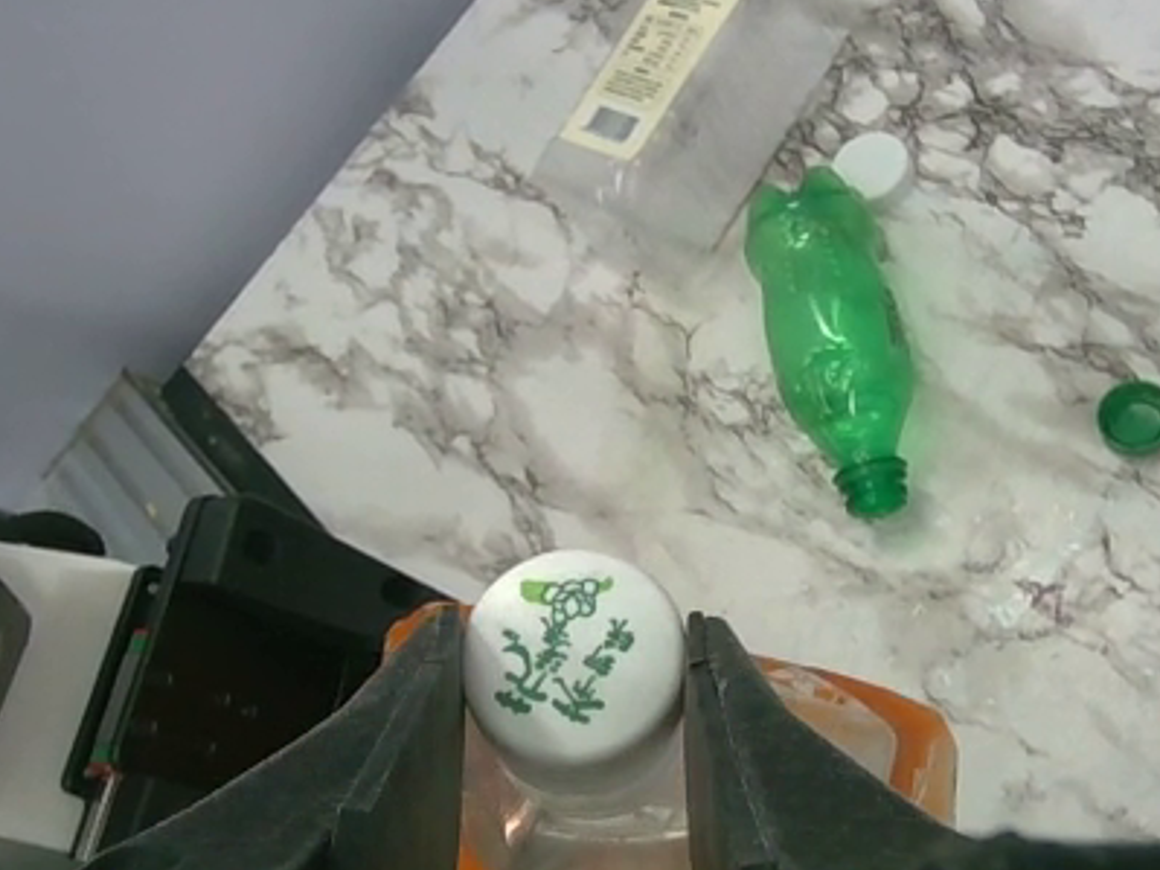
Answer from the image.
Split the photo with one vertical cut so the slim green bottle at (812, 240) and the white cap at (574, 635) land in different parts: is the slim green bottle at (812, 240) in the left or right part?
Answer:
right
Moving a pointer leftward across the image, is the slim green bottle at (812, 240) reached after the white cap at (574, 635)?
Answer:
no
